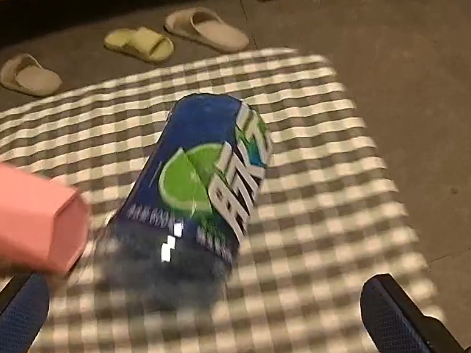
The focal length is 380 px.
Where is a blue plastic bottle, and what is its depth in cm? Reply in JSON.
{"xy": [170, 244], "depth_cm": 16.8}
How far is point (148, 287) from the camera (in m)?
0.182
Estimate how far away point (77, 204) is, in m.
0.218
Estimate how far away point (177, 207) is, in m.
0.173
